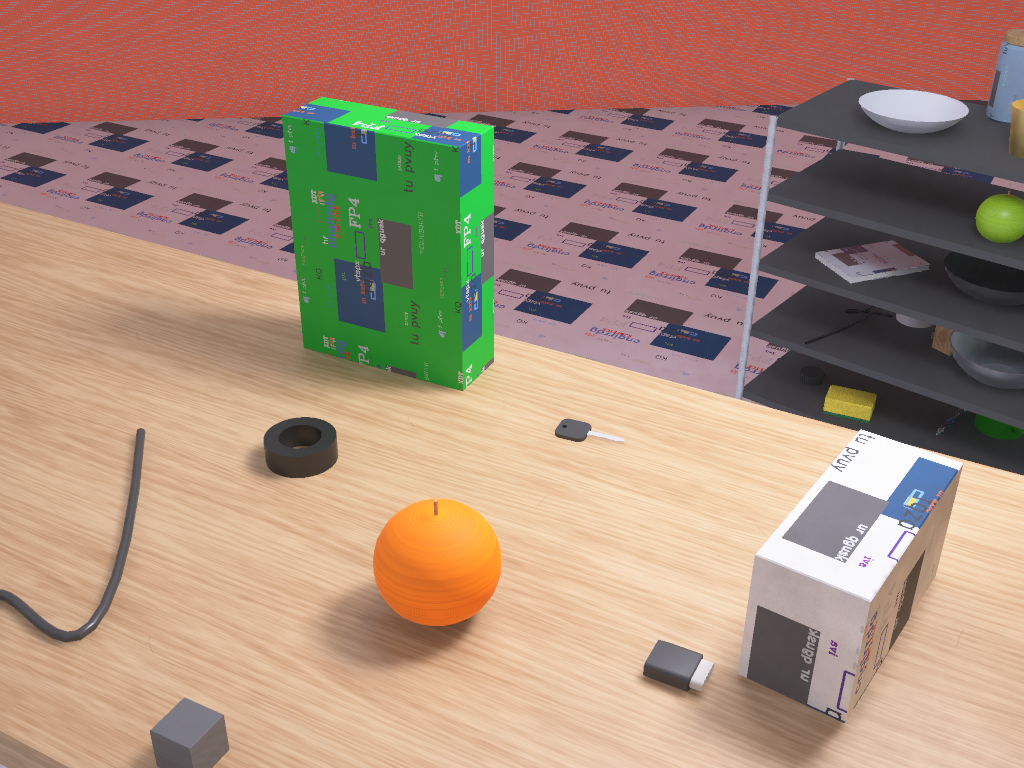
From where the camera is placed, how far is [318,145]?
0.92 metres

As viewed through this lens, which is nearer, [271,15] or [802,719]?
[802,719]

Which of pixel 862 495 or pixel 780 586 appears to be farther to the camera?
pixel 862 495

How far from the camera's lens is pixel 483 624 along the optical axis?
730mm

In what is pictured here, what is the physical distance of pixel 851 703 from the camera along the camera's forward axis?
65.9cm

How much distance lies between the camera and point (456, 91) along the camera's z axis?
431.0cm

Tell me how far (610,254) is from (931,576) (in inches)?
100.72

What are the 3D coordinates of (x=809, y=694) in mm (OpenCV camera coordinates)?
(169, 176, 667)

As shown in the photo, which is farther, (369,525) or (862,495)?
(369,525)

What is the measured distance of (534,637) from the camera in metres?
0.72

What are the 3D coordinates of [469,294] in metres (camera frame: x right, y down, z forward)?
(-0.034, -0.071, 0.937)

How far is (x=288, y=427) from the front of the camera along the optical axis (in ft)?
2.91

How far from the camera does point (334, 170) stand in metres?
0.93

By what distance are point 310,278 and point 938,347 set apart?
5.083 feet

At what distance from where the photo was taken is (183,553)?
78.7 centimetres

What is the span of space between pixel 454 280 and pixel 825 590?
40.9 cm

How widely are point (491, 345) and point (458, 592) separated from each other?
34.6 centimetres

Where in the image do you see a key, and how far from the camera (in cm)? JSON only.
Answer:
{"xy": [581, 432], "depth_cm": 91.3}
